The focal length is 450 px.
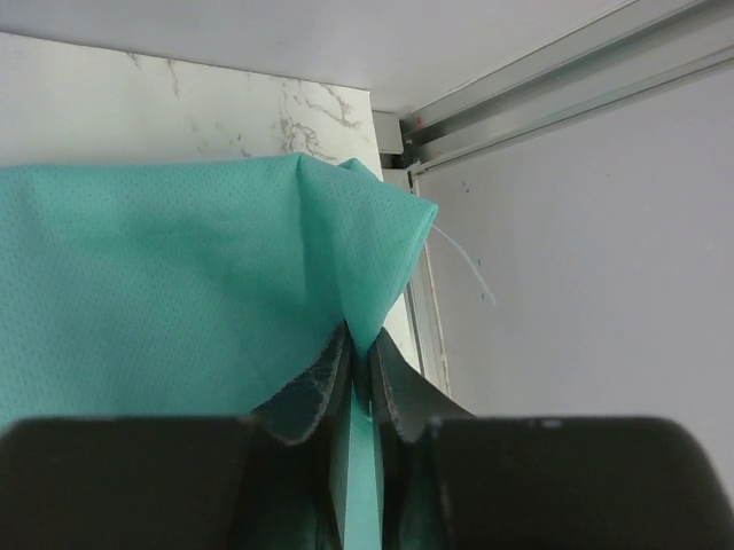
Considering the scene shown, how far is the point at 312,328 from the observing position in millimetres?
151

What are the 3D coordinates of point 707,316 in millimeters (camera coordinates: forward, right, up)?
(175, 135, -16)

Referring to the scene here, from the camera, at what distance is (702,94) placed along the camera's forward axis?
6.54 inches

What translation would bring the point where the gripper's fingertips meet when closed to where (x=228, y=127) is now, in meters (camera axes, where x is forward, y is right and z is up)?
(0.013, -0.047, 0.074)

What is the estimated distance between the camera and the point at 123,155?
13.8 cm

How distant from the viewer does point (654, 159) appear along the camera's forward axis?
0.181m

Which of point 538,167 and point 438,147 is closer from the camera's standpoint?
point 538,167

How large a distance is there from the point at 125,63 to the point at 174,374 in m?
0.098

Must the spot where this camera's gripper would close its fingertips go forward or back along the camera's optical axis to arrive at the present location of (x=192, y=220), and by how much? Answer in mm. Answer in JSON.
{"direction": "back", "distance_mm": 20}

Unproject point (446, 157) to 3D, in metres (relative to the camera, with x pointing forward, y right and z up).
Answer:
(0.239, 0.044, 0.063)

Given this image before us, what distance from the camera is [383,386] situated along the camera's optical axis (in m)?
0.096

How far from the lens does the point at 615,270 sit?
198mm

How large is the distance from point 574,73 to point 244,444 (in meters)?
0.202

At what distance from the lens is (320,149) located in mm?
188

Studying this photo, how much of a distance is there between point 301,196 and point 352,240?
2.4 cm

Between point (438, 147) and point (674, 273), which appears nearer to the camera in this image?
point (674, 273)

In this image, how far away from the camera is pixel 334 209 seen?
5.28 inches

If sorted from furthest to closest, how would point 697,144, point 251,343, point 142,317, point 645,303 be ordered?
1. point 645,303
2. point 697,144
3. point 251,343
4. point 142,317

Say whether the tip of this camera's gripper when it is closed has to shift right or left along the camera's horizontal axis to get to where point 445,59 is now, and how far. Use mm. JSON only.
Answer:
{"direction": "right", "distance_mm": 35}

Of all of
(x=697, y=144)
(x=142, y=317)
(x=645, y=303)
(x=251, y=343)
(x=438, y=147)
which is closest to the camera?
(x=142, y=317)

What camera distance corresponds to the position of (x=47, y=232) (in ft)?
0.357

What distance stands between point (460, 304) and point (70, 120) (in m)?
0.201

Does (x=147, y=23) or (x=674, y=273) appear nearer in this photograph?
(x=147, y=23)

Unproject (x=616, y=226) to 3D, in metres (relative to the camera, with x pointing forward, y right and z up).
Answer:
(0.195, 0.110, 0.022)

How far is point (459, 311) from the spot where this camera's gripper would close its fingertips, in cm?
12.4

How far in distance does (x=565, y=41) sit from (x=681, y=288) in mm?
110

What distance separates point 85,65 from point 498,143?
0.585 feet
